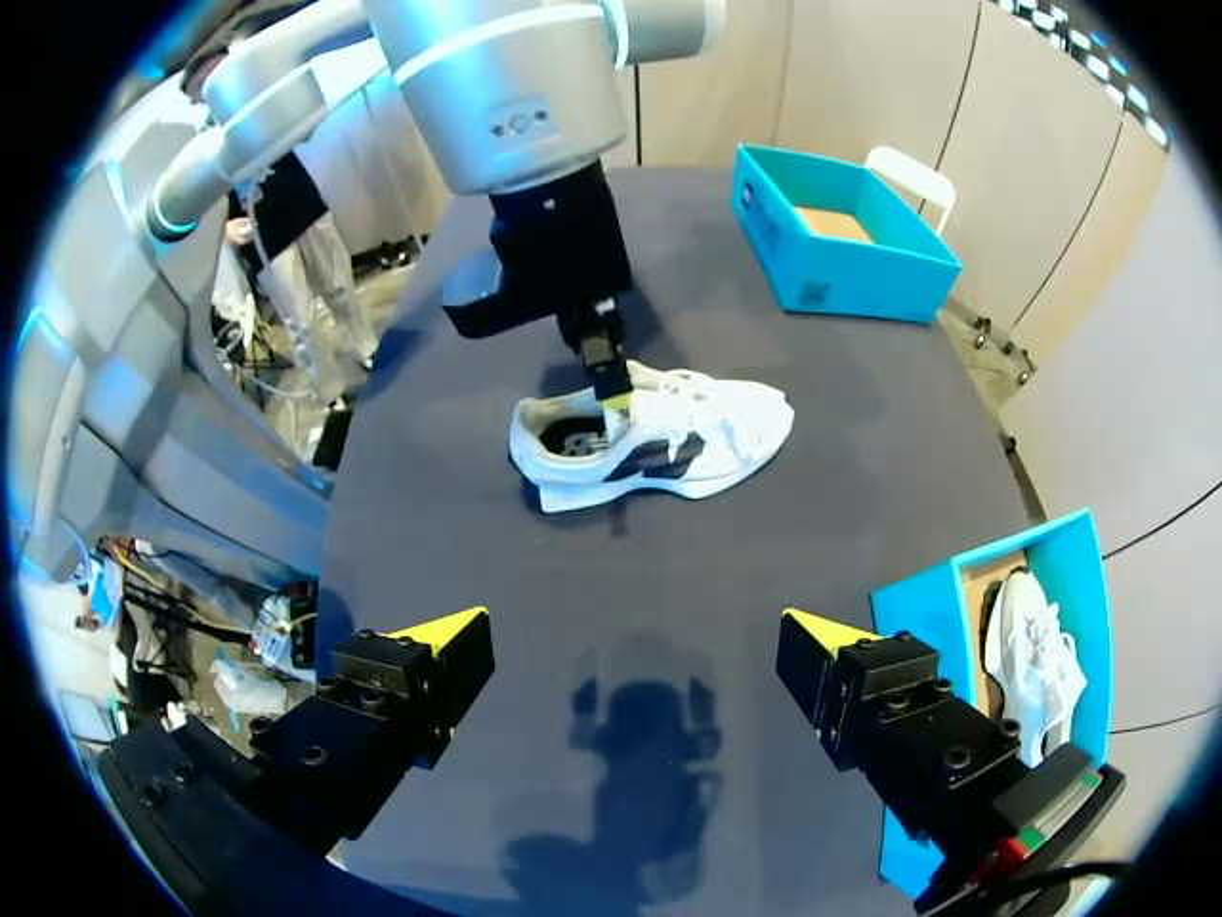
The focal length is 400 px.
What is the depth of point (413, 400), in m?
0.487
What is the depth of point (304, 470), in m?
0.653
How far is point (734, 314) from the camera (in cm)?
53.6
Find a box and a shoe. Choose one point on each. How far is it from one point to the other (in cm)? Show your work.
Box: at (842, 247), depth ≈ 42.0 cm
Shoe: at (701, 434), depth ≈ 37.2 cm
Difference across the image ≈ 33.5 cm
Depth difference = 42.0 − 37.2 = 4.8 cm
Total distance = √(difference across the image² + depth difference²) = √(33.5² + 4.8²) = 33.8 cm
